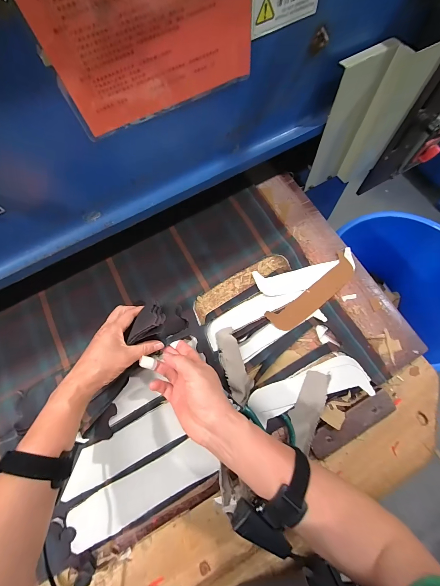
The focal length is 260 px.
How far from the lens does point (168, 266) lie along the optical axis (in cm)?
49.8

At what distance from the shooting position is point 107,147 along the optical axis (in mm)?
328

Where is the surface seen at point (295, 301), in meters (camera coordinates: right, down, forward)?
(0.136, 0.014, 0.469)

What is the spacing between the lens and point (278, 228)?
504 mm

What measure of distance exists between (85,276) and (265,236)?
353mm

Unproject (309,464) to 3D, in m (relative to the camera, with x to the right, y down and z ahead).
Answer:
(0.111, 0.213, 0.333)

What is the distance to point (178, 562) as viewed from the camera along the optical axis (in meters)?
0.404

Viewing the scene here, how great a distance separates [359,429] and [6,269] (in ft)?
2.010

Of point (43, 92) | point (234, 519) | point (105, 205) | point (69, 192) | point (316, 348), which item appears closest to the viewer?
point (43, 92)

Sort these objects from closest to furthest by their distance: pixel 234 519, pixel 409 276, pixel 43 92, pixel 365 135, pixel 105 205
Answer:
pixel 43 92 < pixel 234 519 < pixel 105 205 < pixel 365 135 < pixel 409 276

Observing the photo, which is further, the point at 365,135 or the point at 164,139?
the point at 365,135

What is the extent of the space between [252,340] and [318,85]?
1.356ft

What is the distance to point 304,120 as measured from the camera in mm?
432

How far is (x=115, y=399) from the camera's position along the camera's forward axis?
1.437 ft

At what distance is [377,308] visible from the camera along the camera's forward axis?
0.473 metres

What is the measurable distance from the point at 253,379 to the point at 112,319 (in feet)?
0.814

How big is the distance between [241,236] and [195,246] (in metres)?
0.091

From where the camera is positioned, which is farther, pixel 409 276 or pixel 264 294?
pixel 409 276

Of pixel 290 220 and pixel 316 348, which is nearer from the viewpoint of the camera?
pixel 316 348

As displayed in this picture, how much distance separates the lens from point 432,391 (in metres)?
0.455

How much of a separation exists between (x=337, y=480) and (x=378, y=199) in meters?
1.783

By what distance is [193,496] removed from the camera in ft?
1.329

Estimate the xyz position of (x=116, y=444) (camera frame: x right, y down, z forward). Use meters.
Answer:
(-0.162, 0.238, 0.424)
